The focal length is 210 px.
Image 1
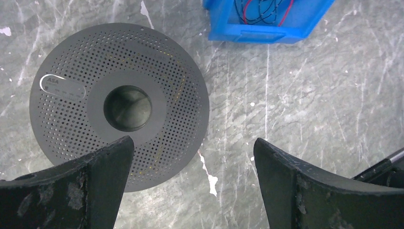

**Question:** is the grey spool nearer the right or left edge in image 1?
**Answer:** Left

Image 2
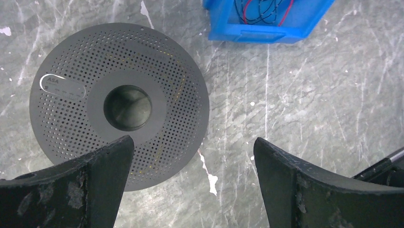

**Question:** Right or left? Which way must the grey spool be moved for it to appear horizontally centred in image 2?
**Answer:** Right

